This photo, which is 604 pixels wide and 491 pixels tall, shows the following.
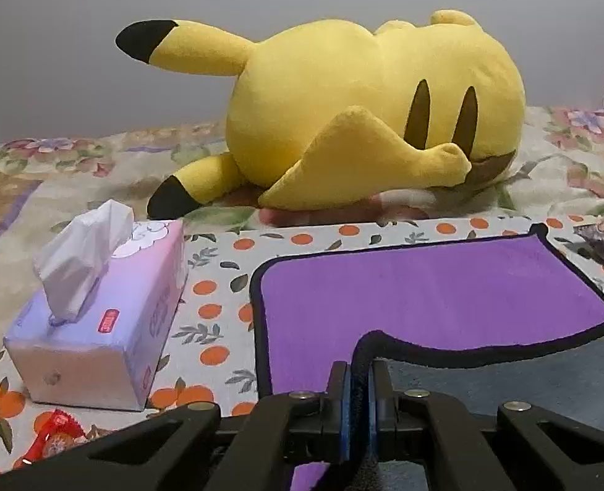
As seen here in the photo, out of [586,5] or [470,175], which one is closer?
[470,175]

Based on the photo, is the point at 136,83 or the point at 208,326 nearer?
the point at 208,326

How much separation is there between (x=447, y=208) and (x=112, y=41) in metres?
1.38

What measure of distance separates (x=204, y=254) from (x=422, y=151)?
25.8 cm

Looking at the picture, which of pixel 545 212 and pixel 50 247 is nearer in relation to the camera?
pixel 50 247

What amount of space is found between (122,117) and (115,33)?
1.017 ft

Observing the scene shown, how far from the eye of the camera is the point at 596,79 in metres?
1.58

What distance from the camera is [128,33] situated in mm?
489

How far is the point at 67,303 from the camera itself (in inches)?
9.93

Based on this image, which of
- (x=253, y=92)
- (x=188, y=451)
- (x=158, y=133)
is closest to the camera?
(x=188, y=451)

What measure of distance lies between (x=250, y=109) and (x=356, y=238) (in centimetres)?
19.7

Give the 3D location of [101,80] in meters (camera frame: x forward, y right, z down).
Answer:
(1.478, -0.735, -0.591)

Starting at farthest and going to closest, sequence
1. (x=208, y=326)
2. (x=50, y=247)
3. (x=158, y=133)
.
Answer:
(x=158, y=133)
(x=208, y=326)
(x=50, y=247)

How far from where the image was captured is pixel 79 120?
153.8 cm

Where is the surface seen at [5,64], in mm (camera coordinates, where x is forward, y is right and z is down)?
(1386, -1147, -685)

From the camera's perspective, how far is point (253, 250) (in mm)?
444

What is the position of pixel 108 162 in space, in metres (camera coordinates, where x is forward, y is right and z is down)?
(0.729, -0.332, -0.141)

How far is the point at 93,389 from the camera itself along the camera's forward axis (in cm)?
25.9

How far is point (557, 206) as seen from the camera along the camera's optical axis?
55.8 centimetres

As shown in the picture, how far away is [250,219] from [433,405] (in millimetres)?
453

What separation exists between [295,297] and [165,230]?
11.8cm

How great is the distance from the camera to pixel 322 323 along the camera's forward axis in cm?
33.8

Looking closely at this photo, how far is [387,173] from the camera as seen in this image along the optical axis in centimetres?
48.0
